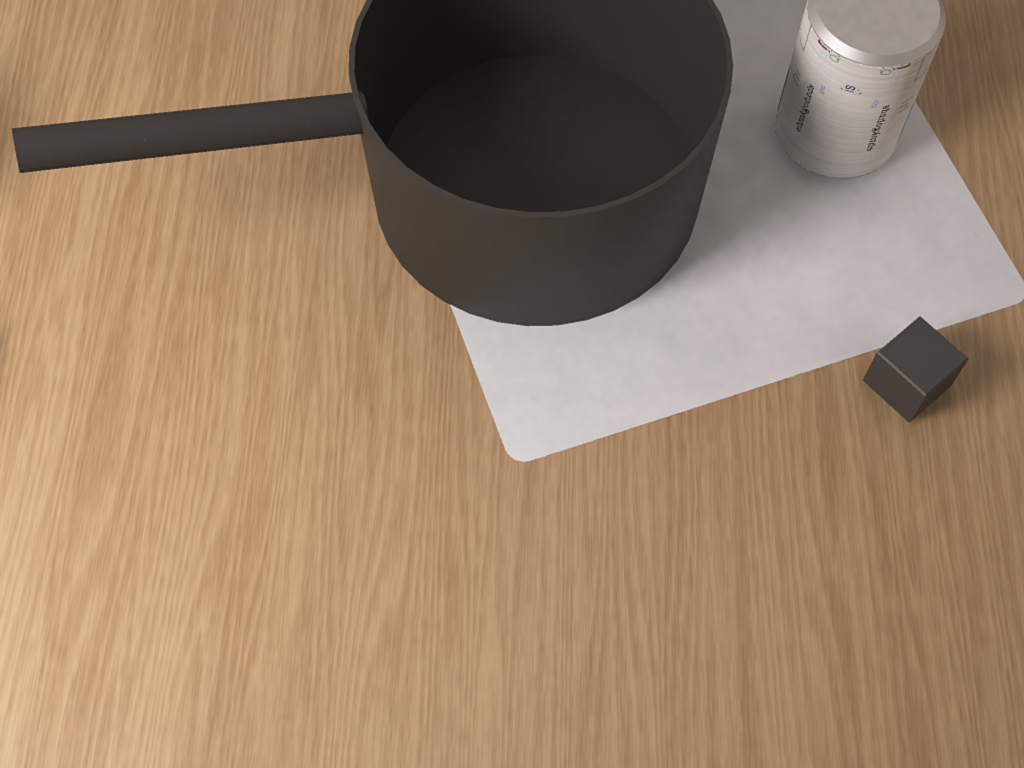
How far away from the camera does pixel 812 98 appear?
76.1cm

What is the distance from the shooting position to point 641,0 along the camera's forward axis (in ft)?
2.553

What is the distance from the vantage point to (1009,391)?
75.0cm

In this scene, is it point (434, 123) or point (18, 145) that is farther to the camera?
point (434, 123)

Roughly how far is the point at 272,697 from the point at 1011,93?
1.864 ft

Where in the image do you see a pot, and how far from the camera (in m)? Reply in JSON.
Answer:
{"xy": [494, 142], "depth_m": 0.819}

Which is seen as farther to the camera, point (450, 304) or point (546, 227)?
point (450, 304)

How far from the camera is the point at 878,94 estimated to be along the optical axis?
73.8 centimetres

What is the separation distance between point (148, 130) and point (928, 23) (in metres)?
0.409

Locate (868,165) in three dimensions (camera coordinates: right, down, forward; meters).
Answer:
(0.210, -0.128, 0.800)

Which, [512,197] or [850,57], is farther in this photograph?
[512,197]

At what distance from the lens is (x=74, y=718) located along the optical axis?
2.197ft

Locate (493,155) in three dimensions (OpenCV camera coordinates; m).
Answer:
(-0.011, -0.137, 0.815)

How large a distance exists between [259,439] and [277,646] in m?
0.116

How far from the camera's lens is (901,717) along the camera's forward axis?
67.0cm

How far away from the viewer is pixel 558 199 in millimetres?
801

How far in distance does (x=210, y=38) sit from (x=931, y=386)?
488 mm

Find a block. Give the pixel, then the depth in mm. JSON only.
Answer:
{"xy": [914, 369], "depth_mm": 717}

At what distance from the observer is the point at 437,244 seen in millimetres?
718
